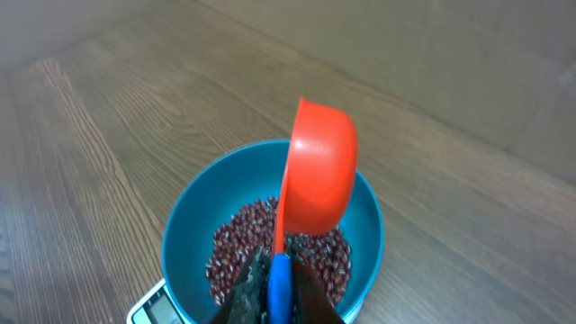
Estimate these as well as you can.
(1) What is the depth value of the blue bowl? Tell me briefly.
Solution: Looks like 0.290 meters.
